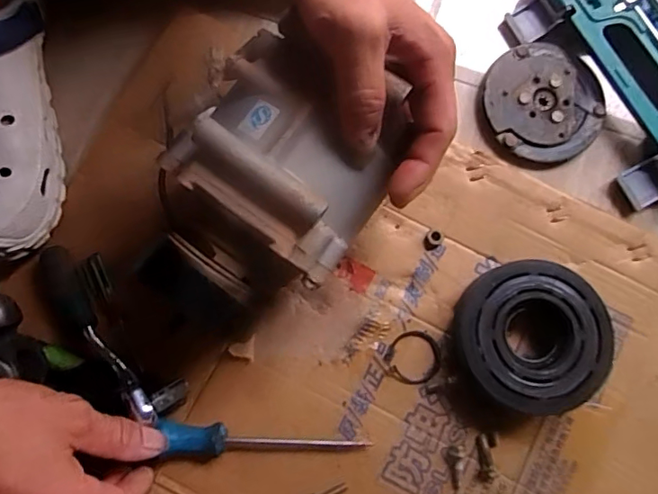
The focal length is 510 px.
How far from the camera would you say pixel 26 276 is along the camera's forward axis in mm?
386

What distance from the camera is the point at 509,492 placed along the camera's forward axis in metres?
0.369

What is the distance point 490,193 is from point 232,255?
218 mm

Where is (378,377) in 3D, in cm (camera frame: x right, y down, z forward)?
(3.7, 9.5, 38.1)

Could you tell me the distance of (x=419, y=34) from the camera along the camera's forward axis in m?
0.250

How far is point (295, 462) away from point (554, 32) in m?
0.398

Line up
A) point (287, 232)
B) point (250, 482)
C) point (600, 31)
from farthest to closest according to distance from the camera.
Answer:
1. point (600, 31)
2. point (250, 482)
3. point (287, 232)

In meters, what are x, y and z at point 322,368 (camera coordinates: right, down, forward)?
(-0.005, 0.088, 0.381)

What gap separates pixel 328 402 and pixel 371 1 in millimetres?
268

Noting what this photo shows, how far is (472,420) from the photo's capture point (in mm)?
374

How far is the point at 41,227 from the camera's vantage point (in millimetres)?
372

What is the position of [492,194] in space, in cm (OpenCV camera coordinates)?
(12.9, -4.2, 40.2)

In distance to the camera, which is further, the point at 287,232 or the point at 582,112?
the point at 582,112

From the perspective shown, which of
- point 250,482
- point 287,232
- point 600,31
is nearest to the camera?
point 287,232

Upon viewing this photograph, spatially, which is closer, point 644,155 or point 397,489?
point 397,489

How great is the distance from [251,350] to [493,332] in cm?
17.3

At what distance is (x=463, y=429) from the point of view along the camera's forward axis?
0.374m

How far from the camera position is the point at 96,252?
1.264 feet

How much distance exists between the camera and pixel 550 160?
0.413m

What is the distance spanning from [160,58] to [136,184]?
0.348 ft

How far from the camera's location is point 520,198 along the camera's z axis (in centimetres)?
40.0

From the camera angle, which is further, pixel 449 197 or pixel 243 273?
pixel 449 197

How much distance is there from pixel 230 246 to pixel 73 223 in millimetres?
172
